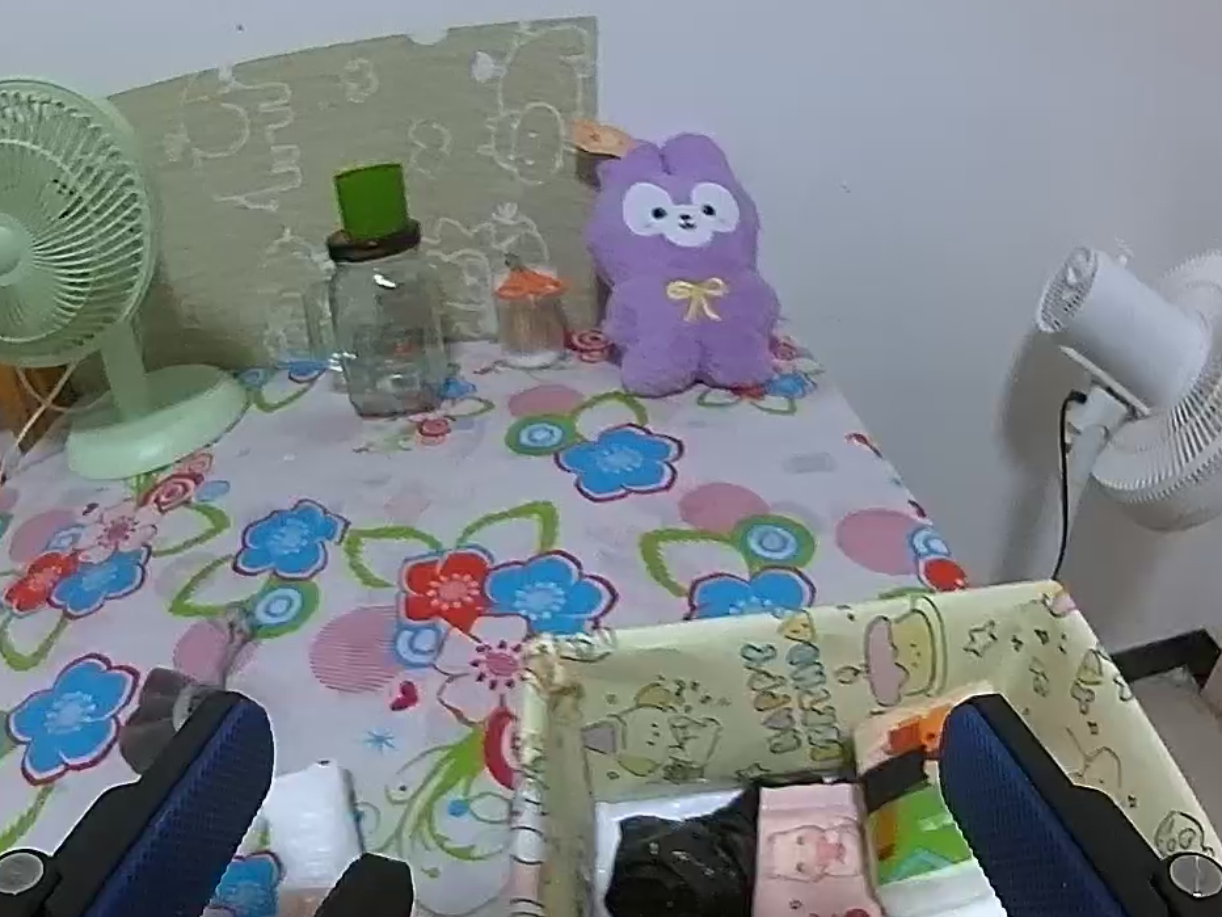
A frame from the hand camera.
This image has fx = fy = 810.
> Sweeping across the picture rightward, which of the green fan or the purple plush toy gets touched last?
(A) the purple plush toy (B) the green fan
A
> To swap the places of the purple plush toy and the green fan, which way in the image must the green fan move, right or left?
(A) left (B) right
B
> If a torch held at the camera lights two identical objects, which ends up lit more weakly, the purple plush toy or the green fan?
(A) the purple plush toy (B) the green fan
A
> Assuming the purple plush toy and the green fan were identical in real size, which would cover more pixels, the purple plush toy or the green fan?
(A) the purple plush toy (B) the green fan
B
